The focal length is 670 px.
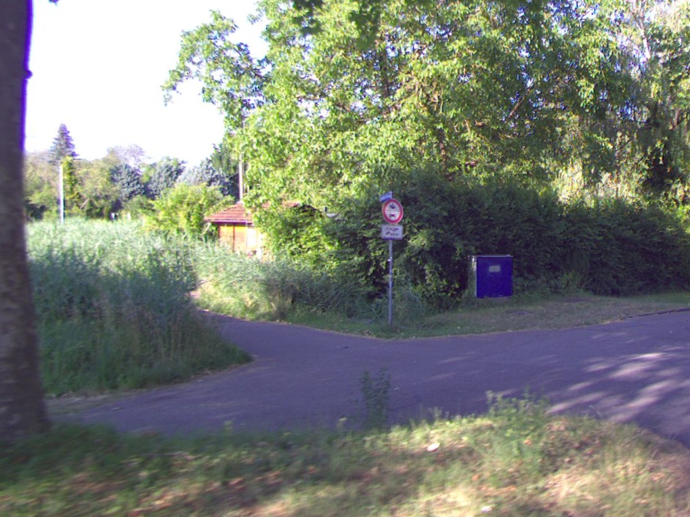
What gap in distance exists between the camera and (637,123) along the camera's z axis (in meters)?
24.4

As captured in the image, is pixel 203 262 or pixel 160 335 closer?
pixel 160 335

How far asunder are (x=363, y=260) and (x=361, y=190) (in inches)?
78.2

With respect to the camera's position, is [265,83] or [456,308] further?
[265,83]

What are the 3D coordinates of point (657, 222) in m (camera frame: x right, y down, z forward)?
(12.11, -1.29, 24.65)

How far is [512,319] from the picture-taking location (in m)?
16.0

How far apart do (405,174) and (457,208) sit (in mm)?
1724

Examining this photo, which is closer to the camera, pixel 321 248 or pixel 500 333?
pixel 500 333

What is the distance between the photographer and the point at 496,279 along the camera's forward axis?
1856 centimetres

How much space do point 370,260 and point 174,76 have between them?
9.45 metres

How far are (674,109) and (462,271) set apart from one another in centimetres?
1589

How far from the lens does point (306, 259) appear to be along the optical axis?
21152 mm

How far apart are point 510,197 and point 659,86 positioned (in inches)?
394

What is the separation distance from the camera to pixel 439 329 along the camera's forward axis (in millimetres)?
15392

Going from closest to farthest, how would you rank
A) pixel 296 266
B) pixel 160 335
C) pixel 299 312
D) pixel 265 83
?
pixel 160 335
pixel 299 312
pixel 296 266
pixel 265 83

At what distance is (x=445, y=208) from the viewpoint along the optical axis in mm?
18139

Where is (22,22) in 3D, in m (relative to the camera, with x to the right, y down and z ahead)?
(-2.19, -1.57, 4.93)

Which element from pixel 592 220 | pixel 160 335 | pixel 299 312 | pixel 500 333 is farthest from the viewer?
pixel 592 220

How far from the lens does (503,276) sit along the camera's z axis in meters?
18.7

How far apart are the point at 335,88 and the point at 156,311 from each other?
14914 millimetres

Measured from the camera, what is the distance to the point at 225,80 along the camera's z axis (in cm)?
2355

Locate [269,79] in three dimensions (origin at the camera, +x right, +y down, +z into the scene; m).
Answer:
(-2.57, -6.04, 23.93)

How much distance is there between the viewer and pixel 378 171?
1832cm
